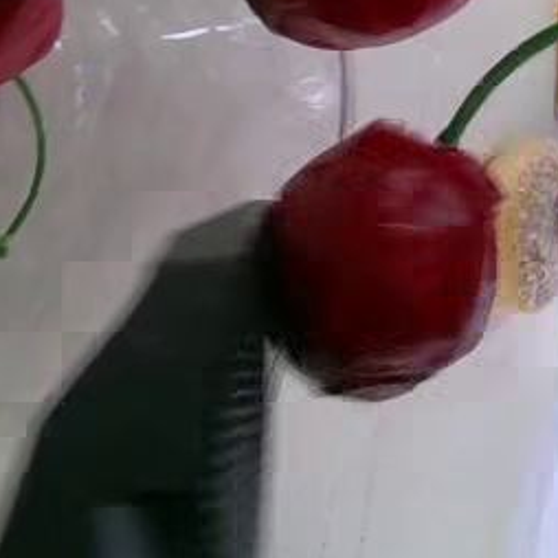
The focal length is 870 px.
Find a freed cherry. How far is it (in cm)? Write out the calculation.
Position in the image: (383, 227)
Edge pixels: (376, 399), (389, 124)
Size in the image = √((389 - 376)² + (399 - 124)²) = 275 px
True size ≈ 2.9 cm
Depth = focal length × true size / size in the image = 870 × 2.9 / 275 = 9.2 cm
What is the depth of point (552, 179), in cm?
38.4
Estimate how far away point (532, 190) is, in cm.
37.6
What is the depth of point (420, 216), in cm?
8.4
